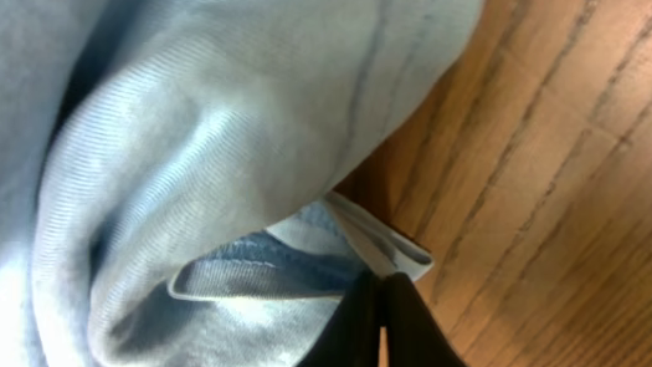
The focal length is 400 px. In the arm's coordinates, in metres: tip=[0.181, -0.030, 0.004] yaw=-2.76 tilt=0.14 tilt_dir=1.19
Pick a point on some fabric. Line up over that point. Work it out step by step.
Fabric: pixel (217, 52)
Going straight down, the gripper lands at: (384, 263)
Offset right in the picture ≈ -0.026 m
Offset up in the picture ≈ 0.058 m
Picture right, in the arm's axes = (cos(yaw), sin(yaw)) = (cos(-2.76), sin(-2.76)) = (-0.928, -0.372)
Picture up, in the arm's axes = (-sin(yaw), cos(yaw)) = (0.372, -0.928)
Move = offset right * picture right + offset up * picture up = -0.026 * (-0.928, -0.372) + 0.058 * (0.372, -0.928) = (0.046, -0.044) m
Target = tip + move = (0.181, -0.030) + (0.046, -0.044) = (0.227, -0.074) m
Distance to move = sqrt(0.046^2 + (-0.044)^2) = 0.064 m
Already lined up (within 0.02 m)? 0.064 >= 0.02, so no
